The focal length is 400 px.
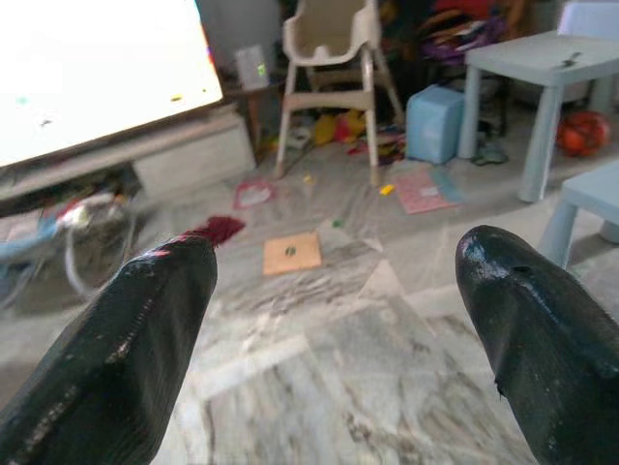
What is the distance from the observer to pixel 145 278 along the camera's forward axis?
0.227 ft

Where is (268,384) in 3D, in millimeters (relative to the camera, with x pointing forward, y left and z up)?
(997, 112, -387)

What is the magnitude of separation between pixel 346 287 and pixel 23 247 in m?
0.973

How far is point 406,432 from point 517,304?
899 mm

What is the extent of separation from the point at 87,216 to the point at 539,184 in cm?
157.9

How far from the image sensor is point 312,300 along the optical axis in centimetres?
120.6

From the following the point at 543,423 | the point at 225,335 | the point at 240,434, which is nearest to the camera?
the point at 543,423

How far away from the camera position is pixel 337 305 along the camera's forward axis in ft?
3.841

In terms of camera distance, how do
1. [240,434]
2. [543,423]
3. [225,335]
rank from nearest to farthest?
1. [543,423]
2. [240,434]
3. [225,335]

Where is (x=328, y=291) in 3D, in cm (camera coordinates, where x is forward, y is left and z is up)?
(122.6, -5.0, -18.5)

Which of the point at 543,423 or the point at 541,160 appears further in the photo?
the point at 541,160

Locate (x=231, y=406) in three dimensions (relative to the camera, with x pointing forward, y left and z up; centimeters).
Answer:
(96.4, 19.9, -43.0)

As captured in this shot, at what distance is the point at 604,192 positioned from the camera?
94.1 cm

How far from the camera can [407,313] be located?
110.3 cm

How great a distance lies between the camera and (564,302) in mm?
64

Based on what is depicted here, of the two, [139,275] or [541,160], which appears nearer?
[139,275]

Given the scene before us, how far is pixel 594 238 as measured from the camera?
4.004ft

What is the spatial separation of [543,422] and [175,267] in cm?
7.2

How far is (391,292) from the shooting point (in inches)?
46.39

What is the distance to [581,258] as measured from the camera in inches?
45.89

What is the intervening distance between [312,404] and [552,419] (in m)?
0.949

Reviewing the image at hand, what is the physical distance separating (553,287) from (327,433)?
3.013 feet

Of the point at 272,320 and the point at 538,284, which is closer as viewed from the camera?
the point at 538,284
